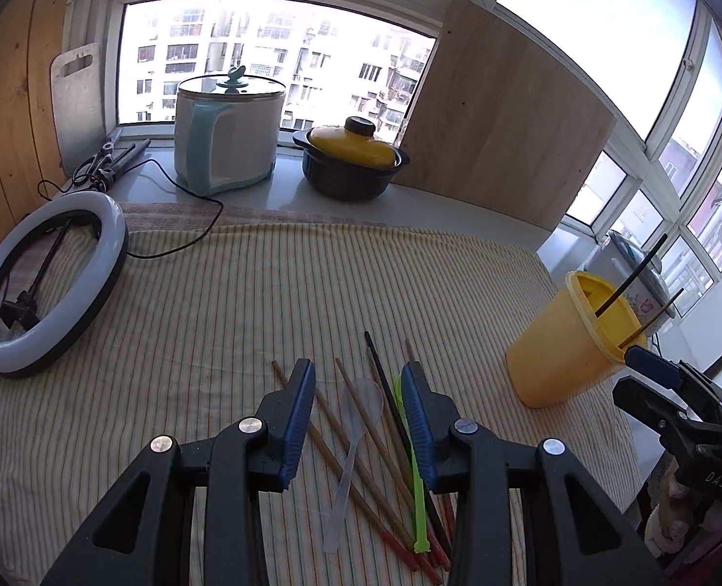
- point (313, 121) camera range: 547 millimetres
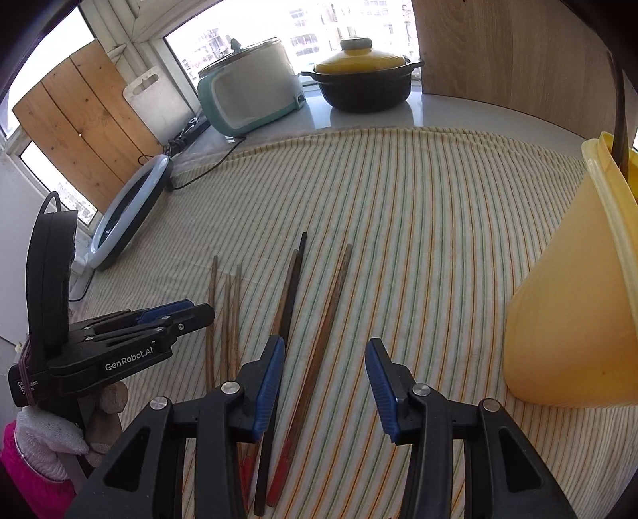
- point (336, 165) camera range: 259 millimetres
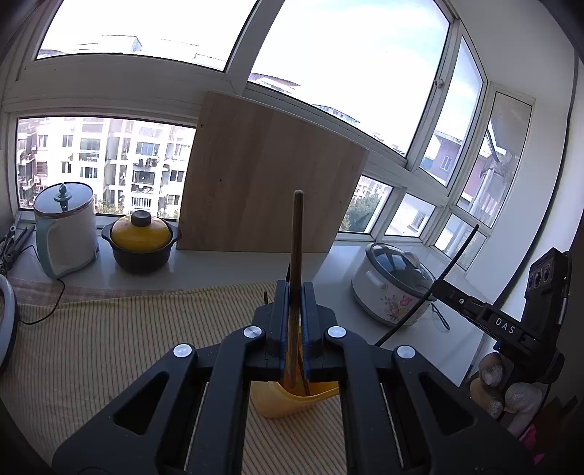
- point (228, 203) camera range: 566 millimetres
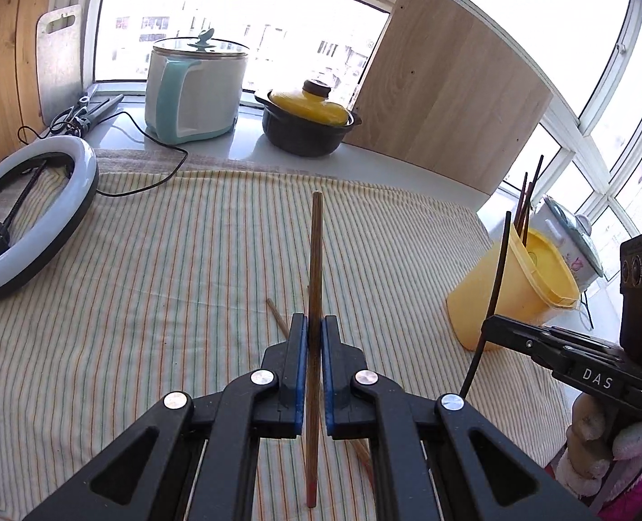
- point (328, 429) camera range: 69 millimetres
